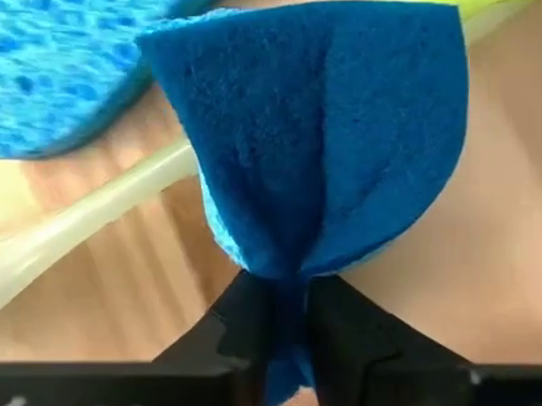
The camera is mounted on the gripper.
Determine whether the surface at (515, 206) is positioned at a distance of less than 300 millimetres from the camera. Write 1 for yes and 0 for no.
1

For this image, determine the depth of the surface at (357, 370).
Roughly 62 millimetres.

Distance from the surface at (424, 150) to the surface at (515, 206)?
Roughly 42 millimetres.

